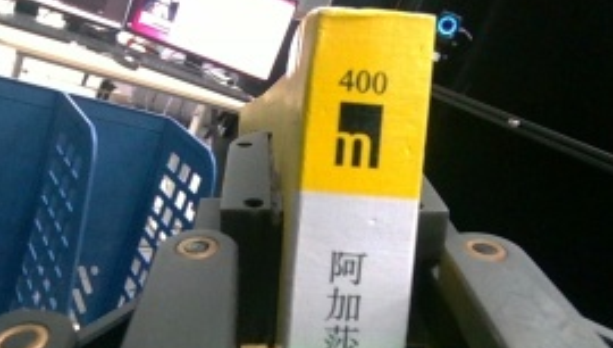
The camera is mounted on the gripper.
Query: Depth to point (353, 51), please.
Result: ~0.07 meters.
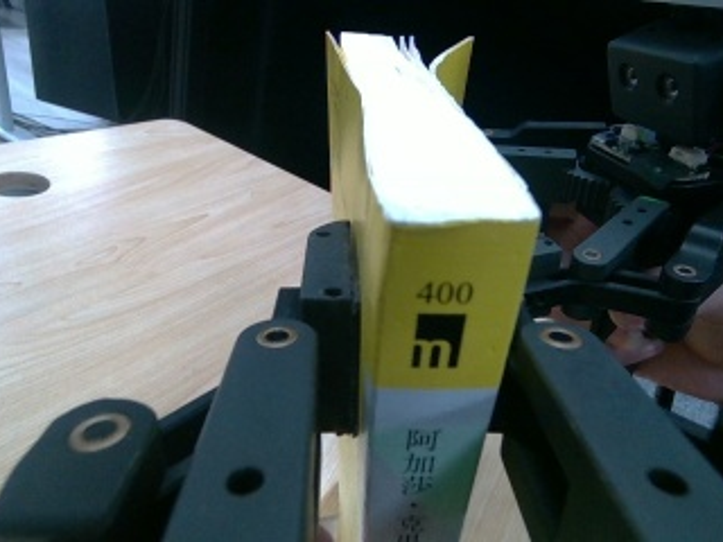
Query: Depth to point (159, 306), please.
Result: ~0.35 meters.
